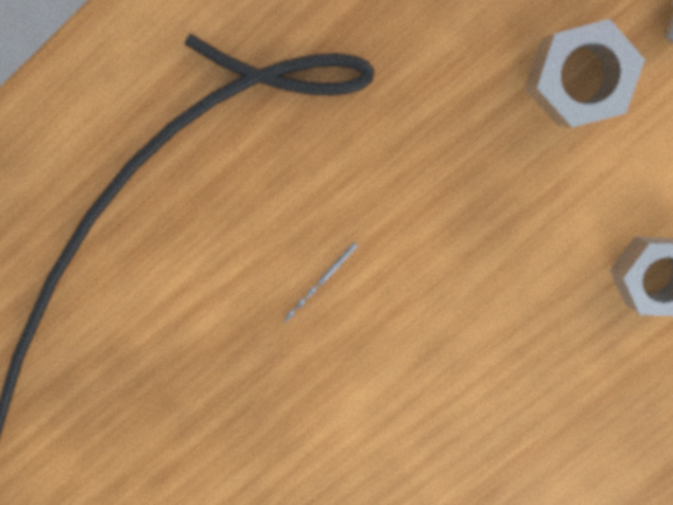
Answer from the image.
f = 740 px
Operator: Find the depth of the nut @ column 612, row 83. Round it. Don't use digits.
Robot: thirty-one centimetres
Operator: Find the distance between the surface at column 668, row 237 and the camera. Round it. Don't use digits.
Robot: thirty-four centimetres
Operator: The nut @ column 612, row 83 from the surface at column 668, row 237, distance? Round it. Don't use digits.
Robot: eight centimetres
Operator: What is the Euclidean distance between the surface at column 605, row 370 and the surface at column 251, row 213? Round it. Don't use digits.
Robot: eighteen centimetres
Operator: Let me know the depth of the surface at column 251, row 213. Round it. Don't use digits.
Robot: thirty-four centimetres
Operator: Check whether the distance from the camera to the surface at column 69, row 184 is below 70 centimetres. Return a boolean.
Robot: true
